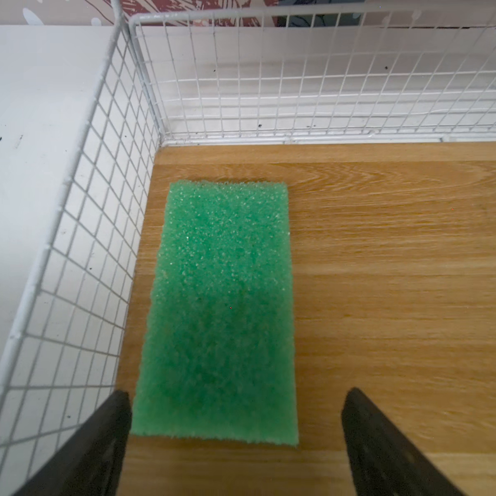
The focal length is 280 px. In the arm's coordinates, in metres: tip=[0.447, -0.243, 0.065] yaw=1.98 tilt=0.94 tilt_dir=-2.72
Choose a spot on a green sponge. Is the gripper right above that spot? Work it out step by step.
Green sponge: at (217, 381)
Spot straight below the gripper: (232, 401)
Gap right in the picture ≈ -0.007 m
Gap up in the picture ≈ 0.007 m
Picture right, in the arm's axes = (cos(yaw), sin(yaw)) = (cos(1.98), sin(1.98)) = (-0.398, 0.917)
Picture up, in the arm's axes = (-sin(yaw), cos(yaw)) = (-0.917, -0.398)
Move = gap right · picture right + gap up · picture up = -0.007 · (-0.398, 0.917) + 0.007 · (-0.917, -0.398) = (-0.004, -0.009) m
Goal = tip + move = (0.447, -0.243) + (-0.004, -0.009) = (0.443, -0.252) m
Length of the move = √((-0.004)² + (-0.009)²) = 0.010 m
Lined up (within 0.02 m)? 0.010 < 0.02, so yes
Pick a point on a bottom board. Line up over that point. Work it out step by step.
Bottom board: at (462, 249)
Spot straight below the gripper: (232, 401)
Gap right in the picture ≈ 0.132 m
Gap up in the picture ≈ 0.070 m
Picture right, in the arm's axes = (cos(yaw), sin(yaw)) = (cos(1.98), sin(1.98)) = (-0.398, 0.917)
Picture up, in the arm's axes = (-sin(yaw), cos(yaw)) = (-0.917, -0.398)
Move = gap right · picture right + gap up · picture up = 0.132 · (-0.398, 0.917) + 0.070 · (-0.917, -0.398) = (-0.117, 0.093) m
Goal = tip + move = (0.447, -0.243) + (-0.117, 0.093) = (0.330, -0.150) m
Length of the move = √((-0.117)² + 0.093²) = 0.149 m
Lined up before moving (within 0.02 m)? 0.149 ≥ 0.02, so no
